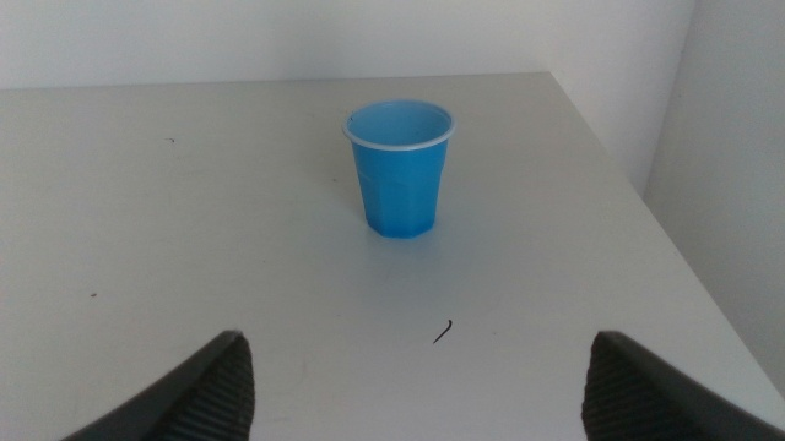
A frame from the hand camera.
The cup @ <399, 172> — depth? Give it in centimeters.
33.9 cm
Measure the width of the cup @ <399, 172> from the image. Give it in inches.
2.3 in
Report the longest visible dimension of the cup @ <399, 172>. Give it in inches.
3.7 in
